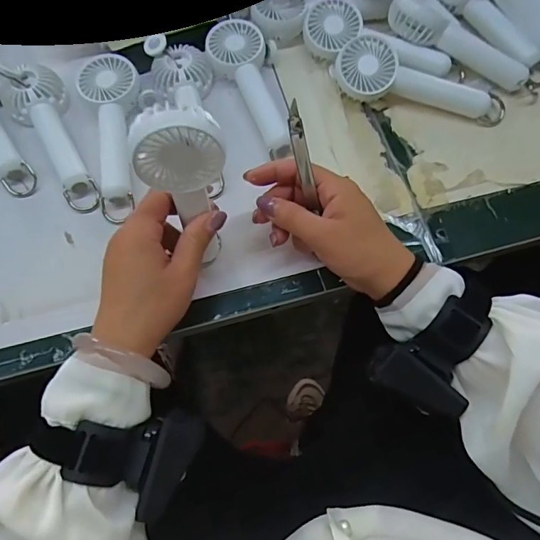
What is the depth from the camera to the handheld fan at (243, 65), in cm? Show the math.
Opposite edges: (234, 19), (271, 160)
Actual span parallel to the image plane ≈ 14.1 cm
Apparent span = √((271 − 234)² + (160 − 19)²) = 146 px
Focal length ≈ 440 px
Depth = focal length × actual span / apparent span = 440 × 14.1 / 146 = 42.5 cm
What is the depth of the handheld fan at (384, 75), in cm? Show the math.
Opposite edges: (346, 42), (499, 123)
Actual span parallel to the image plane ≈ 16.5 cm
Apparent span = √((499 − 346)² + (123 − 42)²) = 173 px
Depth = focal length × actual span / apparent span = 440 × 16.5 / 173 = 42.0 cm
